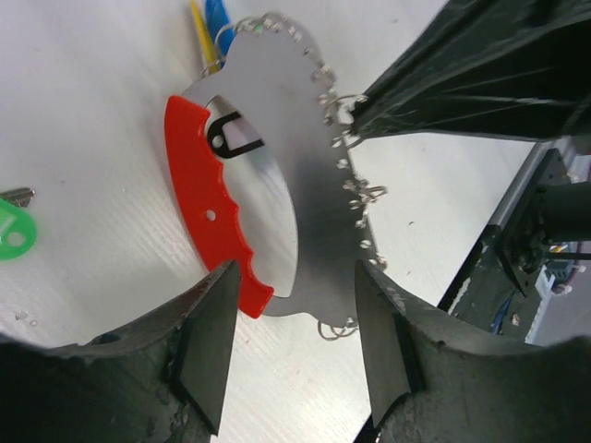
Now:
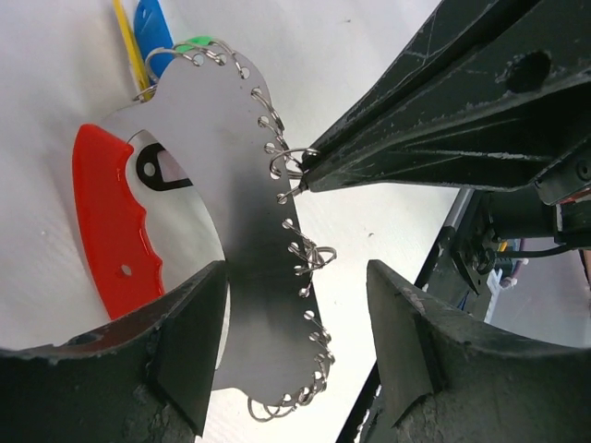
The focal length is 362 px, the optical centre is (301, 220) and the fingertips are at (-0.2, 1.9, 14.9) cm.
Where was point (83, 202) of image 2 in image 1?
[173, 158]
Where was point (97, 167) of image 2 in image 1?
[181, 130]
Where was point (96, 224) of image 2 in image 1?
[182, 177]
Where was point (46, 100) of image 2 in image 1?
[142, 78]
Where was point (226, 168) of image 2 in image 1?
[286, 119]
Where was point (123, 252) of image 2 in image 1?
[207, 199]
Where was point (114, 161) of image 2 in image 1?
[196, 123]
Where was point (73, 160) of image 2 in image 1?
[164, 124]
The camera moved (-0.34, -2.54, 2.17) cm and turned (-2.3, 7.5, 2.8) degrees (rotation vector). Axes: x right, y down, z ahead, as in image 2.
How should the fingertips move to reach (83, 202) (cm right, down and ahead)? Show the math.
Match in image 1: (173, 158)
Lens distortion: small
Without the rotation = (173, 158) rotated by (2.3, -7.5, -2.8) degrees = (112, 147)
Parallax in y = 147 - 202 = -55 px
Pixels from centre = 147 - 220 = -73 px
Depth = (focal length * move down - pixels from centre * move ahead) / parallax = (362 * (-2.54) - (-73) * 2.17) / (-55) = (-919.48 - (-158.41)) / (-55) = -761.07 / (-55) = 13.8 cm
Right of the camera = (x - centre x) * depth / focal length = (83 - 301) * 13.8 / 362 = -8.3 cm
Down from the camera = (y - centre y) * depth / focal length = (202 - 220) * 13.8 / 362 = -0.7 cm
From the fingertips = (right, down, depth) - fingertips = (-8.3, -0.7, 13.8) - (-0.2, 1.9, 14.9) = (-8.1, -2.6, -1.1) cm
Is that point where the fingertips would close? no
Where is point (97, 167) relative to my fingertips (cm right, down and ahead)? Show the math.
Match in image 1: (181, 130)
Lens distortion: small
Without the rotation = (181, 130) rotated by (2.3, -7.5, -2.8) degrees = (119, 116)
Parallax in y = 116 - 167 = -51 px
Pixels from centre = 116 - 220 = -104 px
Depth = (focal length * move down - pixels from centre * move ahead) / parallax = (362 * (-2.54) - (-104) * 2.17) / (-51) = (-919.48 - (-225.68)) / (-51) = -693.8 / (-51) = 13.6 cm
Right of the camera = (x - centre x) * depth / focal length = (97 - 301) * 13.6 / 362 = -7.7 cm
Down from the camera = (y - centre y) * depth / focal length = (167 - 220) * 13.6 / 362 = -2.0 cm
From the fingertips = (right, down, depth) - fingertips = (-7.7, -2.0, 13.6) - (-0.2, 1.9, 14.9) = (-7.5, -3.9, -1.3) cm
Is that point where the fingertips would close? no
